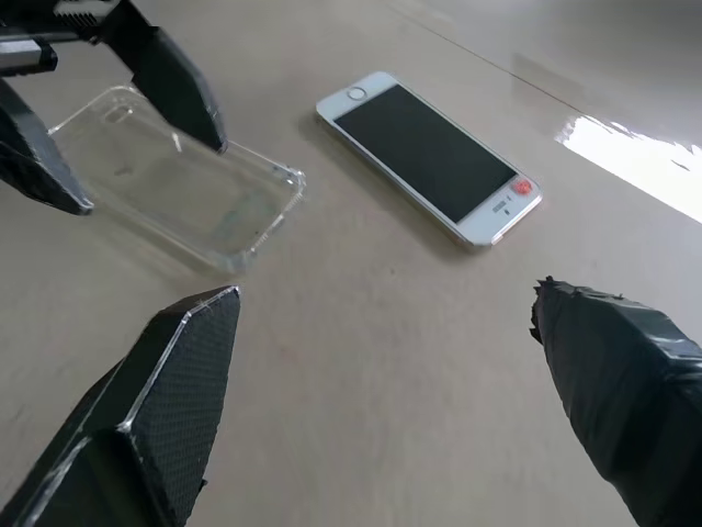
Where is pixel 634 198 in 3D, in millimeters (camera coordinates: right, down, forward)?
(146, -33, 216)

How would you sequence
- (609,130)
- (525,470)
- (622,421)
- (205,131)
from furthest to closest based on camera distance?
(609,130), (205,131), (525,470), (622,421)

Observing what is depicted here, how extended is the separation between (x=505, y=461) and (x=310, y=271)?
10.6cm

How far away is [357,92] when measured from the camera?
247 millimetres

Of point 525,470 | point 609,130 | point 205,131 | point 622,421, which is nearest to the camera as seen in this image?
point 622,421

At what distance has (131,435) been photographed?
57 mm

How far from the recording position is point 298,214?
0.679ft

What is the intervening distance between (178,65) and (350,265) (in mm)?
113

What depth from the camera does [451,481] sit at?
152 mm

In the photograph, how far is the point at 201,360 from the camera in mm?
78

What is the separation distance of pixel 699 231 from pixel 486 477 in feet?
0.529

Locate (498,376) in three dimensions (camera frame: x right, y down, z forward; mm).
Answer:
(61, 45, 171)

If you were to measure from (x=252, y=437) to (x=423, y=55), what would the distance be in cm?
23.7

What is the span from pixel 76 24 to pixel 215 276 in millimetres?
111

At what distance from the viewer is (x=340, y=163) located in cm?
22.4

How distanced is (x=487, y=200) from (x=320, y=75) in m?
0.123

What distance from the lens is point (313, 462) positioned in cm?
15.4

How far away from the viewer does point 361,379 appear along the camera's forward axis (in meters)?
0.170

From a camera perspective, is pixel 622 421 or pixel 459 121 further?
pixel 459 121

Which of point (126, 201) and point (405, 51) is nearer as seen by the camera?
point (126, 201)

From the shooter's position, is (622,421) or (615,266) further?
(615,266)

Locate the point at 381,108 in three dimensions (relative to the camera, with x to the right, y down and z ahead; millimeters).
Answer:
(20, -86, 241)

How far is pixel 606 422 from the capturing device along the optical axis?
7.2cm
